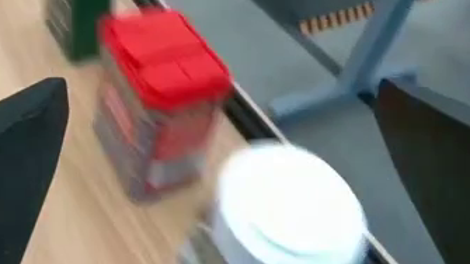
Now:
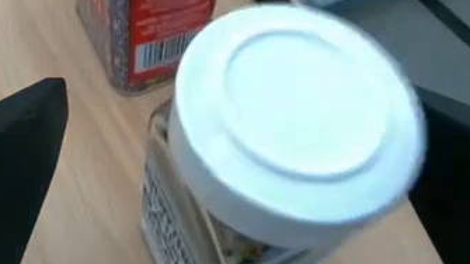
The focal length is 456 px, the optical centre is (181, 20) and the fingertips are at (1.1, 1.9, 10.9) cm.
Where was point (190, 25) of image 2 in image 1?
[196, 149]
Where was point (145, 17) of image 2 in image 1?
[164, 144]
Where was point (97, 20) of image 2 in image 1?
[122, 142]
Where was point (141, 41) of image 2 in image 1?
[159, 162]
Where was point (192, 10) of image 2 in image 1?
[199, 138]
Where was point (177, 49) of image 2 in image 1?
[184, 168]
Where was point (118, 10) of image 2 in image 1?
[147, 139]
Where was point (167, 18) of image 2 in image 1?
[179, 144]
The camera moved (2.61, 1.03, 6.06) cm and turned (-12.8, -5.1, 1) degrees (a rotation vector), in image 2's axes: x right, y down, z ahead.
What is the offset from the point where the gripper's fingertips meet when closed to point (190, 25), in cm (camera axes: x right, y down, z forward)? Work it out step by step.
Same point in image 1: (196, 149)
Lens distortion: small
With the camera's turn undone = (196, 149) rotated by (12.8, 5.1, -1) degrees = (237, 44)
Shift in x = 237 - 190 = 47 px
Pixels from centre = 237 - 181 = 56 px
Depth = (focal length · move right - pixels from centre · move ahead) / shift = (456 · 2.61 - 56 · 6.06) / 47 = (1190.16 - 339.36) / 47 = 850.8 / 47 = 18.1 cm
Right of the camera = (x - centre x) · depth / focal length = (190 - 181) · 18.1 / 456 = 0.4 cm
Down from the camera = (y - centre y) · depth / focal length = (25 - 20) · 18.1 / 456 = 0.2 cm
Offset = (right, down, depth) - fingertips = (0.4, 0.2, 18.1) - (1.1, 1.9, 10.9) = (-0.7, -1.7, 7.2) cm
Between the fingers? no
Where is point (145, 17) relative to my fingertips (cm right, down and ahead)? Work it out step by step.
Same point in image 1: (164, 144)
Lens distortion: small
With the camera's turn undone = (164, 144) rotated by (12.8, 5.1, -1) degrees = (206, 39)
Shift in x = 206 - 145 = 61 px
Pixels from centre = 206 - 181 = 25 px
Depth = (focal length · move right - pixels from centre · move ahead) / shift = (456 · 2.61 - 25 · 6.06) / 61 = (1190.16 - 151.5) / 61 = 1038.66 / 61 = 17.0 cm
Right of the camera = (x - centre x) · depth / focal length = (145 - 181) · 17.0 / 456 = -1.3 cm
Down from the camera = (y - centre y) · depth / focal length = (17 - 20) · 17.0 / 456 = -0.1 cm
Offset = (right, down, depth) - fingertips = (-1.3, -0.1, 17.0) - (1.1, 1.9, 10.9) = (-2.4, -2.0, 6.1) cm
Between the fingers? no
